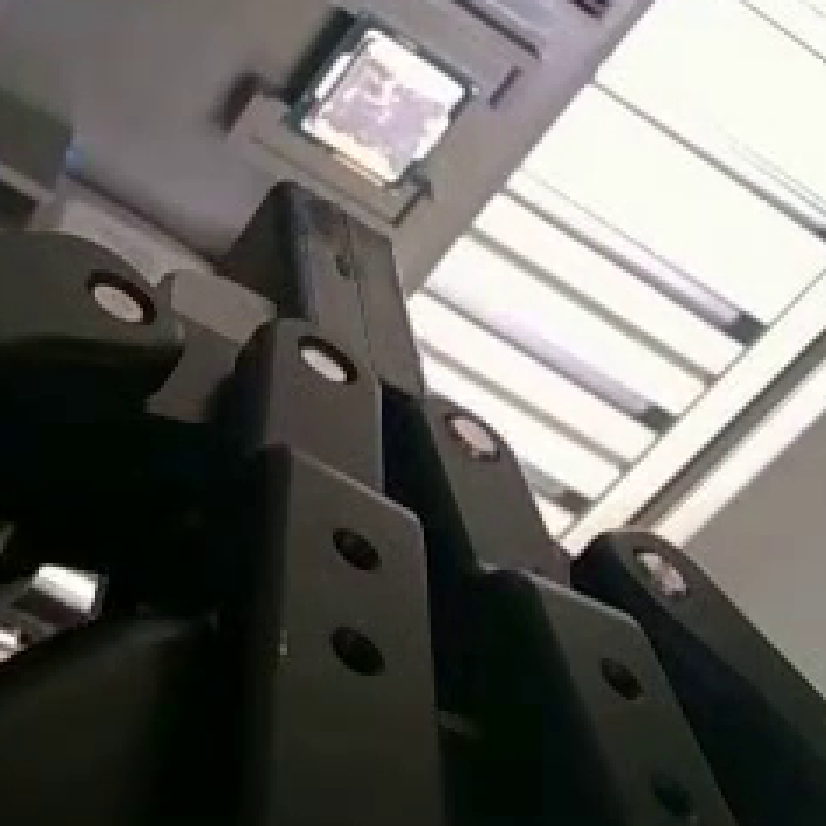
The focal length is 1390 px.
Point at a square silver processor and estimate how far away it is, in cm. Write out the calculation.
Location: (383, 103)
Opposite edges: (326, 69), (434, 141)
Apparent size = sqrt((434 - 326)^2 + (141 - 69)^2) = 130 px
Real size: about 3.4 cm
Distance from the camera = focal length * real size / apparent size = 1390 * 3.4 / 130 = 36.4 cm
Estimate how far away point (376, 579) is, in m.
0.091
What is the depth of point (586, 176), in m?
0.386
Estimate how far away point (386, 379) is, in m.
0.127
